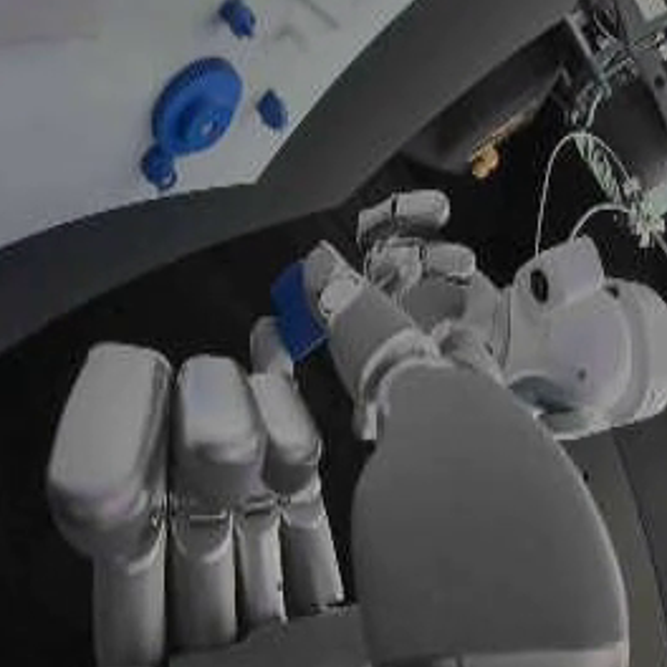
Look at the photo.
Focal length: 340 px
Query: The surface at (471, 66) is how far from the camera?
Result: 19.4 inches
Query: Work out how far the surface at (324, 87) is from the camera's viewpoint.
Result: 11.7 inches
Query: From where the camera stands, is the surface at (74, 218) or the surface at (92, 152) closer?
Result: the surface at (92, 152)
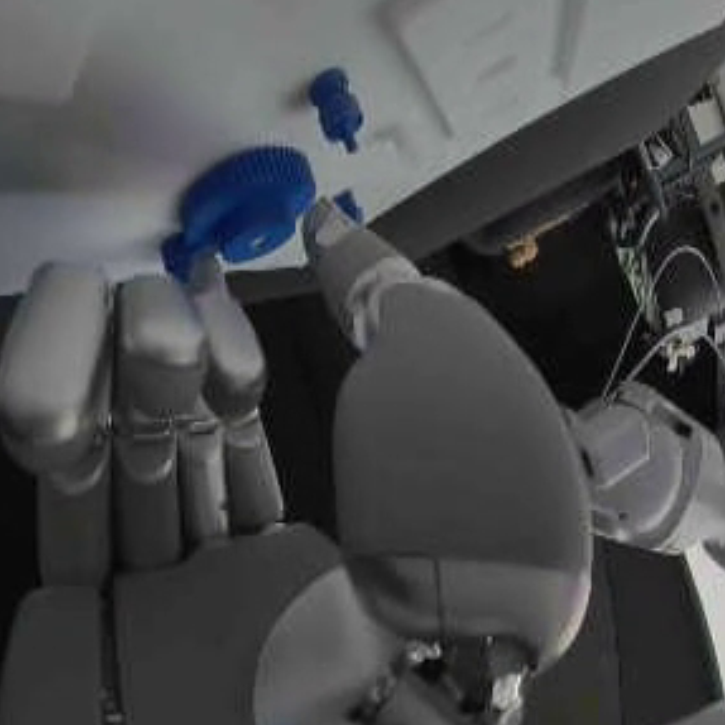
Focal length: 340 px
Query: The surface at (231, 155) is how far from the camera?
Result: 4.2 inches
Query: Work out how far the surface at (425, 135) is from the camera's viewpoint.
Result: 6.4 inches
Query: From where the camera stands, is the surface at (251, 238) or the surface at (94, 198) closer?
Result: the surface at (94, 198)
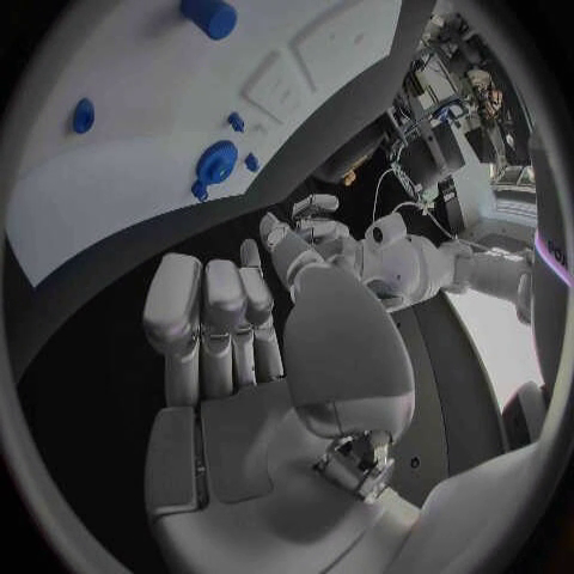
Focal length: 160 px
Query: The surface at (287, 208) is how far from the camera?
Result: 58.9 inches
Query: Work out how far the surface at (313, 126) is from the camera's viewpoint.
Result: 11.0 inches
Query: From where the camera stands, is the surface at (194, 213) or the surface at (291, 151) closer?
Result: the surface at (194, 213)
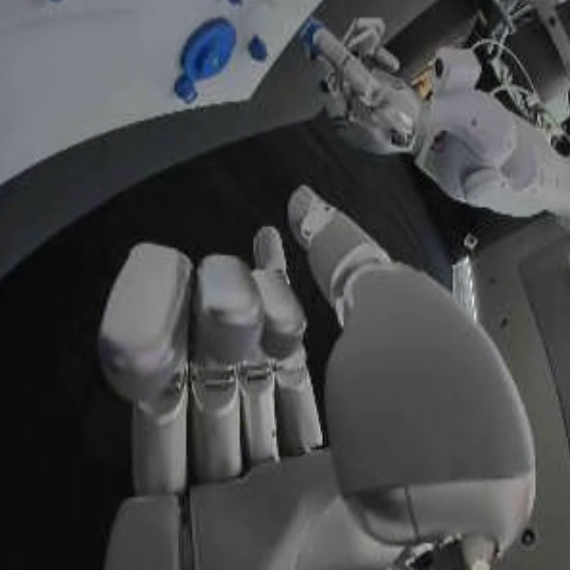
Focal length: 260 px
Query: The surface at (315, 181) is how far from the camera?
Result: 49.3 inches
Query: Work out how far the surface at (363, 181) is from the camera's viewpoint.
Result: 64.2 inches
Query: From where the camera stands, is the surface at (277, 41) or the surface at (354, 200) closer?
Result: the surface at (277, 41)
